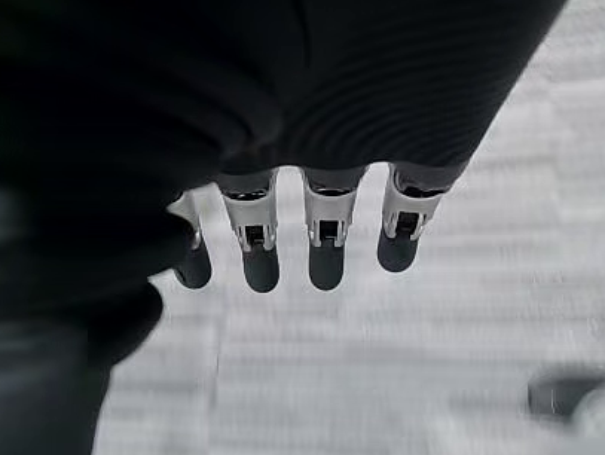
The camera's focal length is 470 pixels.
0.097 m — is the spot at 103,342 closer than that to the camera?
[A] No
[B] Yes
B

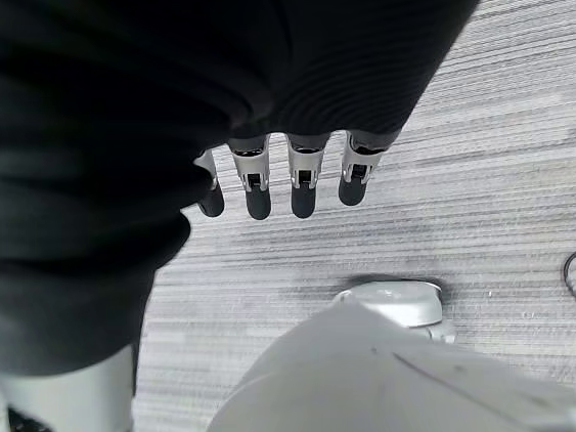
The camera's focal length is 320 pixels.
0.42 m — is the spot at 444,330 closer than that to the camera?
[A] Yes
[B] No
B

